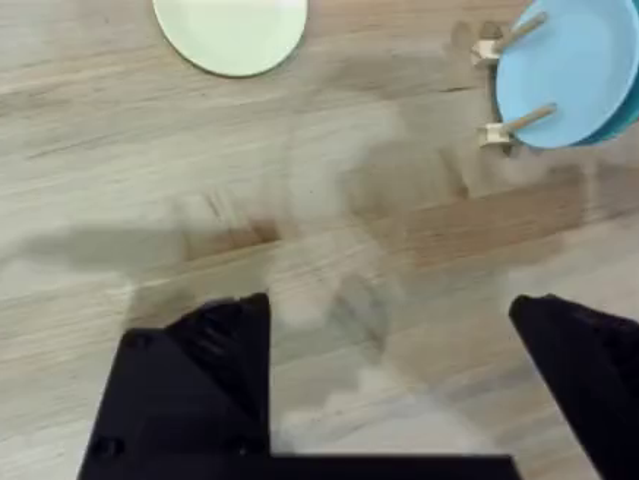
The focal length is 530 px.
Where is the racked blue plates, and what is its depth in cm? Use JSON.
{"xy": [582, 66], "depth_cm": 36.9}
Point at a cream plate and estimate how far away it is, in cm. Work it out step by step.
Pixel: (233, 31)
Opposite edges: (165, 38), (300, 38)
Size in the image = 300 - 165 = 135 px
Actual size ~ 10.0 cm
Distance from the camera = focal length * actual size / size in the image = 530 * 10.0 / 135 = 39.3 cm
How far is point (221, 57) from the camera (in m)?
0.391
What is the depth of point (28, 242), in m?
0.363
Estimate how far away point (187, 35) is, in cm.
38.7
